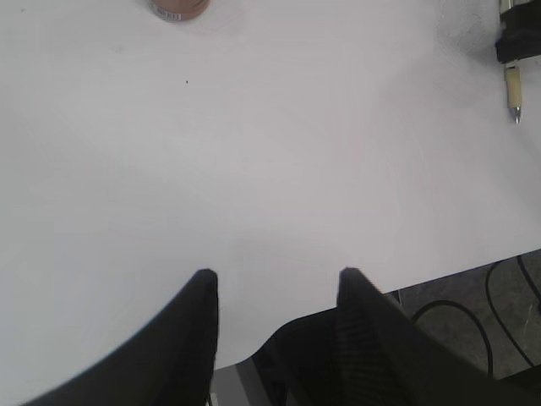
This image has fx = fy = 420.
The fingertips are 248 mm off the table.
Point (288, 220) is 0 mm above the table.
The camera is 363 mm above the table.
